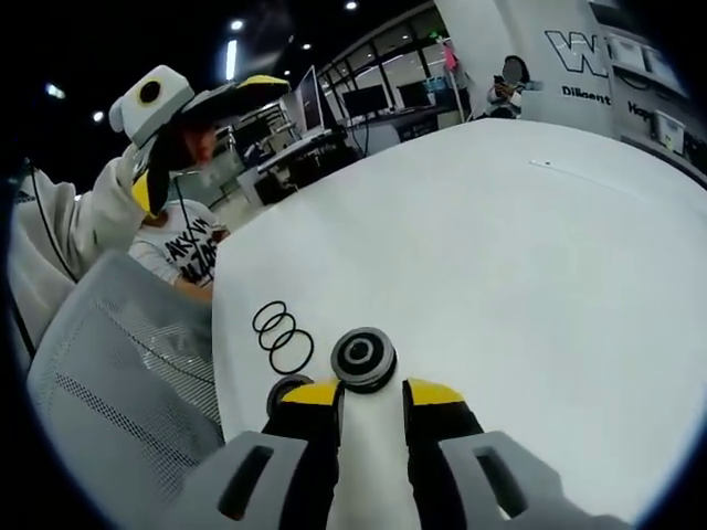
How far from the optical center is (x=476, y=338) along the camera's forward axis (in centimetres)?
14.0

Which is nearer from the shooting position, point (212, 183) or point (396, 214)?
point (396, 214)

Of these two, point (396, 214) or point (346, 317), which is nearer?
point (346, 317)

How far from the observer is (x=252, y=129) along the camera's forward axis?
2789mm

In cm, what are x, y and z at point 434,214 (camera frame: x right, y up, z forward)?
(8.7, 6.9, 27.3)

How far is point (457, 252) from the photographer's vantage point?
210 millimetres

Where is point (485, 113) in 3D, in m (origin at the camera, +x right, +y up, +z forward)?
(1.102, 1.434, 1.551)

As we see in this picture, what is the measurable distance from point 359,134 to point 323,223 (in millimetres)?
2091

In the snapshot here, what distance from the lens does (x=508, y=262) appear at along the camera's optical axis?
177mm

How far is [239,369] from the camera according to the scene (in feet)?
0.605

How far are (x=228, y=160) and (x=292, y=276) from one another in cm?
571.0

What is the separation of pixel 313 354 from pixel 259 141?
12.443 ft

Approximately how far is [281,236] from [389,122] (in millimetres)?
1871

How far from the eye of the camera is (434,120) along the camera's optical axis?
1.879 m

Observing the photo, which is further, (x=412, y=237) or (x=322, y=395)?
(x=412, y=237)

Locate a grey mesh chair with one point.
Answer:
(101, 366)

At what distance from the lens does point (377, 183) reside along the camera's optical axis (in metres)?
0.423

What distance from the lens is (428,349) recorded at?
0.148m
